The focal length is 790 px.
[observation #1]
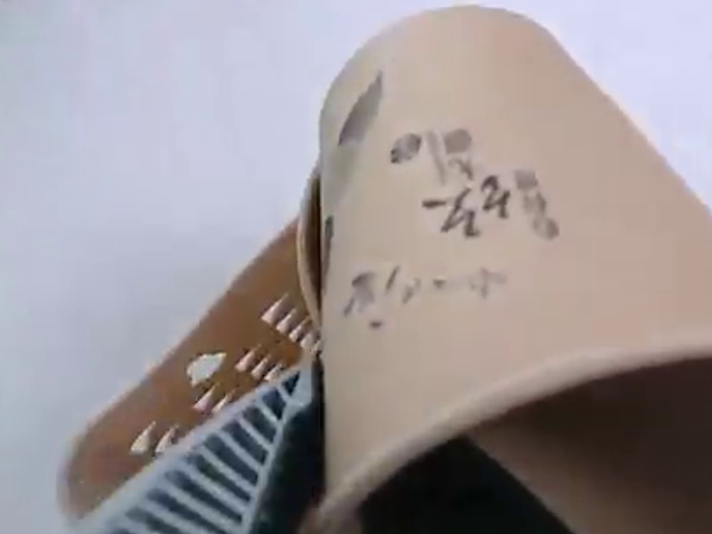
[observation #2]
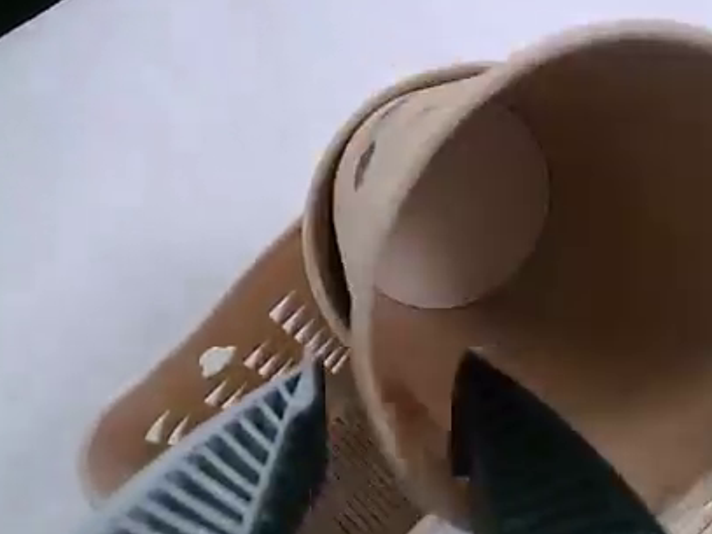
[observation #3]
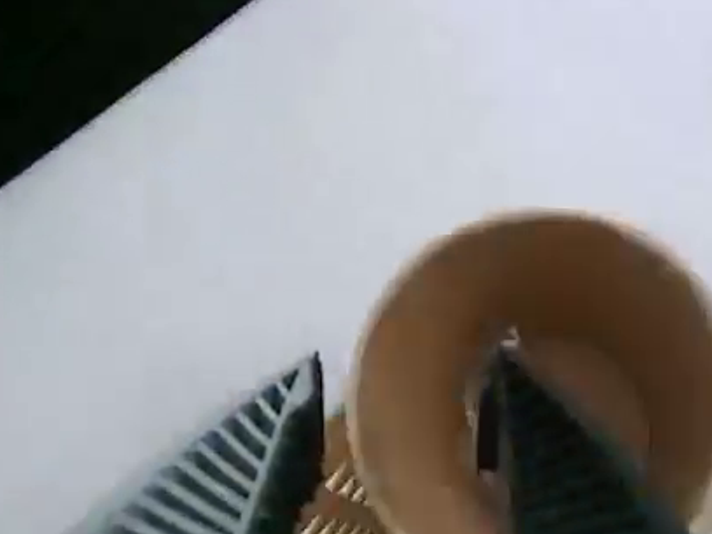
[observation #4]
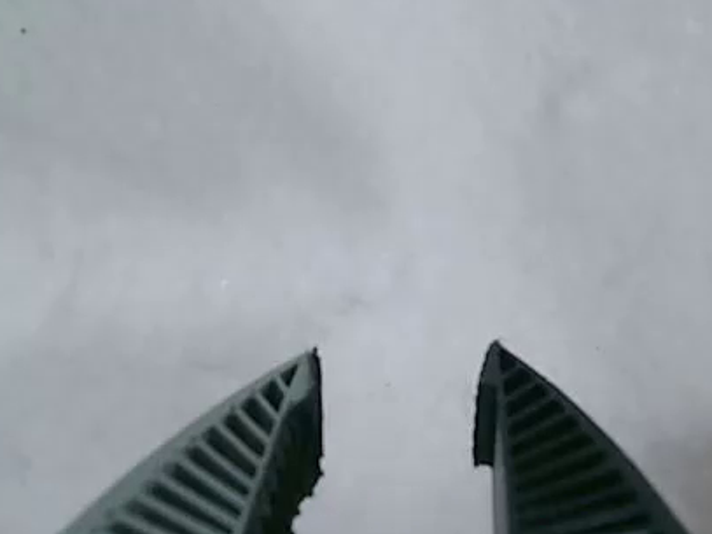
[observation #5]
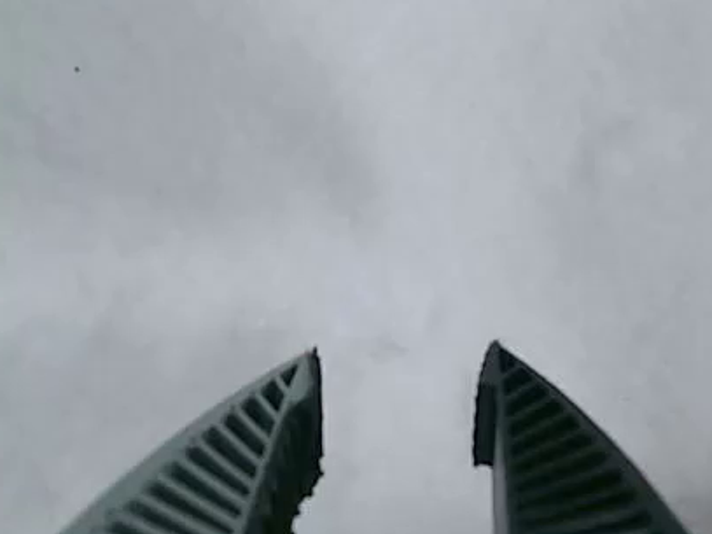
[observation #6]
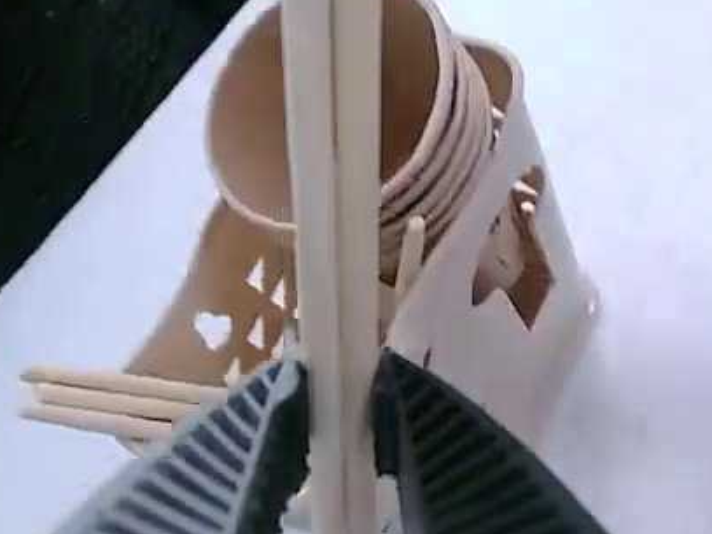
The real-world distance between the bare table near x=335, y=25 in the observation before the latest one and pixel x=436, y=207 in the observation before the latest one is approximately 1.5 inches.
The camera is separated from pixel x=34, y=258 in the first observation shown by 13.4 inches.
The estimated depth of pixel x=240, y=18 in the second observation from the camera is 14.5 inches.
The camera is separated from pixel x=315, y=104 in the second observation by 14.1 inches.
